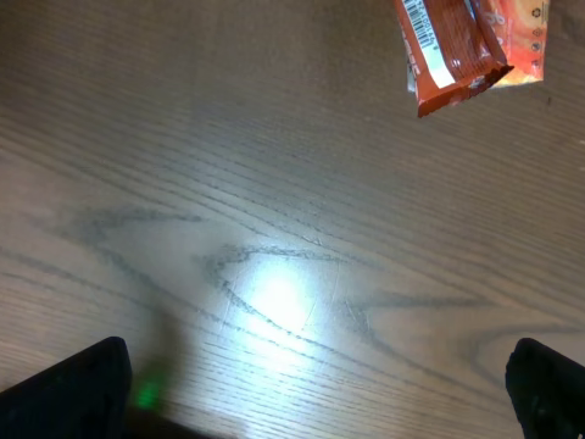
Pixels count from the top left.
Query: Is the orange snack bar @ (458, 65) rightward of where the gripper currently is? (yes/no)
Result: yes
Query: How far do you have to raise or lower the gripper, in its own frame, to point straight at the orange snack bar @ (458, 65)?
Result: Move 2.2 in up.
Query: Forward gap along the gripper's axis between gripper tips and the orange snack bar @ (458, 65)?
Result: The orange snack bar @ (458, 65): 5.5 in.
